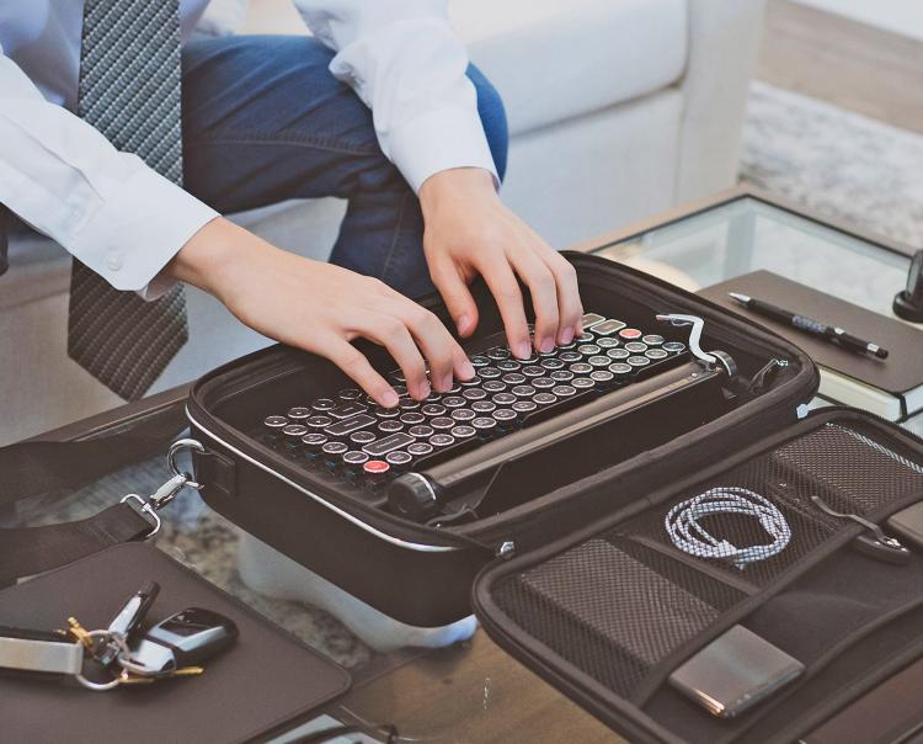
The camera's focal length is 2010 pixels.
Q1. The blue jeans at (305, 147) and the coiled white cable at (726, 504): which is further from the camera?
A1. blue jeans

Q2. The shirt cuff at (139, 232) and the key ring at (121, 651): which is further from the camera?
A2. shirt cuff

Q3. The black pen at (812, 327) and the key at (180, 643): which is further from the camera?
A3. black pen

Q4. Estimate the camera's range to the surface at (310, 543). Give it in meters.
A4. 1.3

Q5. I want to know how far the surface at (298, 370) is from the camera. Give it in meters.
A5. 1.4

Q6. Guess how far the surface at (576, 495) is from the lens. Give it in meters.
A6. 1.2

